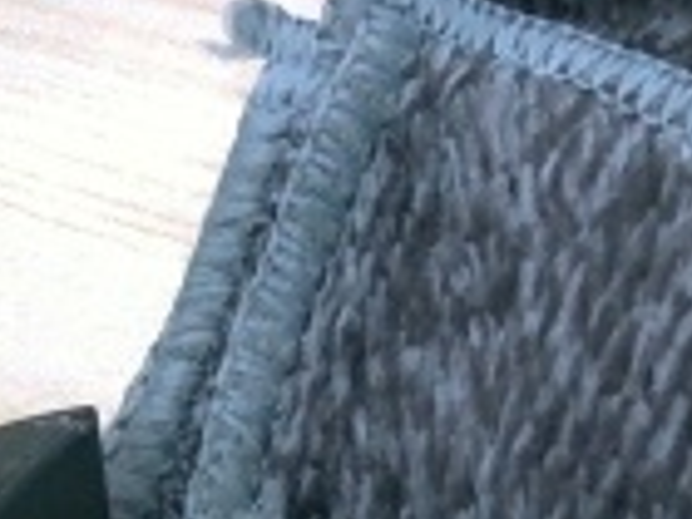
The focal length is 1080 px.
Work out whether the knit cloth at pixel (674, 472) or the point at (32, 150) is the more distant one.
I think the point at (32, 150).
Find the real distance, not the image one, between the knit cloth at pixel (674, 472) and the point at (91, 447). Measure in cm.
Best guess: 4.3 cm.
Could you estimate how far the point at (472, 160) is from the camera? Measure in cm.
I'd estimate 9.1 cm.
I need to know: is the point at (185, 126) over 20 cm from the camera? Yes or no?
no
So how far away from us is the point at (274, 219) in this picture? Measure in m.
Somewhere near 0.096 m.
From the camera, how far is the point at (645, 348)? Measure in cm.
8.1 cm from the camera.
